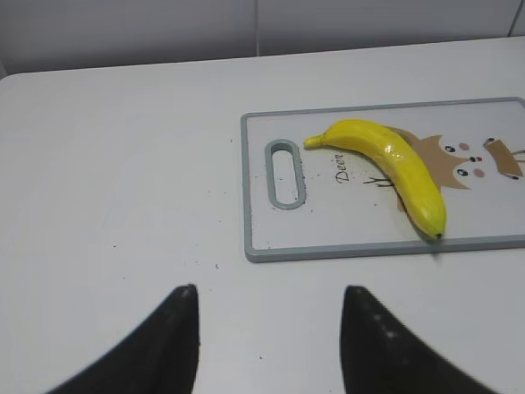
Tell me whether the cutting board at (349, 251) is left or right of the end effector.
Right, I think.
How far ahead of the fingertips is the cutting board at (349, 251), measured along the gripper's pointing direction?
0.260 meters forward.
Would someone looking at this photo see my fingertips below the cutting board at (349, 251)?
Yes.
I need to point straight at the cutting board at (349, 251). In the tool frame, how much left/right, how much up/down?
The gripper should go 0.078 meters right and 0.117 meters down.
